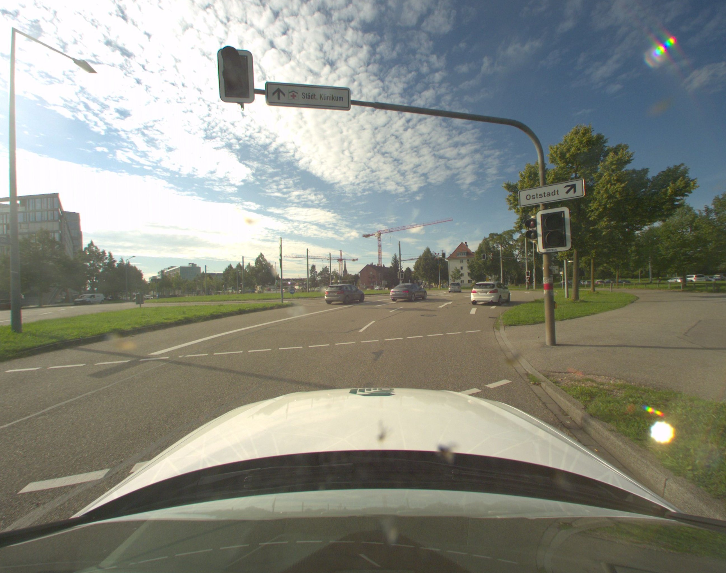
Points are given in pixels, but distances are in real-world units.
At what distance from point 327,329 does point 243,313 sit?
7.98m

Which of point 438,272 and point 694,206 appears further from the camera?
point 438,272

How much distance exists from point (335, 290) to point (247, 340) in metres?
12.8

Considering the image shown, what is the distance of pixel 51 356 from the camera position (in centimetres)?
625

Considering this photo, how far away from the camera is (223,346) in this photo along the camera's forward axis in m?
6.94

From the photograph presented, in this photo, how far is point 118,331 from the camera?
29.1 ft

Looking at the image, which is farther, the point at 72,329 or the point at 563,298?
the point at 563,298

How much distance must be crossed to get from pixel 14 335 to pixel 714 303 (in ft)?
83.4

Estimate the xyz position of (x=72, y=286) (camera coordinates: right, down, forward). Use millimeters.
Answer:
(-51416, 11, 49350)

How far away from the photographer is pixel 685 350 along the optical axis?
5217 millimetres

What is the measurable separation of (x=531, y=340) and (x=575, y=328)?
235 centimetres

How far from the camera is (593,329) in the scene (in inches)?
305

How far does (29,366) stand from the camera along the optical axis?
5.52m

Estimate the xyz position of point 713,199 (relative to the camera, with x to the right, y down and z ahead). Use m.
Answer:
(25.25, -6.19, 19.05)

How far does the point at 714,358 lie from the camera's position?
182 inches

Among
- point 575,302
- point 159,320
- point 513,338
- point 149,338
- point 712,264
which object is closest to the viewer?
point 513,338

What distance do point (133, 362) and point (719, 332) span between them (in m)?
13.4

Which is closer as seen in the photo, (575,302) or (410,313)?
(410,313)

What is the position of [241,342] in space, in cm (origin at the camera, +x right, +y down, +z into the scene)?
(-322, 146, 731)

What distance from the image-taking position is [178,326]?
35.4 ft

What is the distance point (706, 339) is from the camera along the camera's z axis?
19.4 feet

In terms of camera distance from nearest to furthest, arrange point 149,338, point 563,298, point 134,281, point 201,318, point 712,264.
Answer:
point 149,338 → point 201,318 → point 563,298 → point 712,264 → point 134,281

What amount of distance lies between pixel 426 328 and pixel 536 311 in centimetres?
614
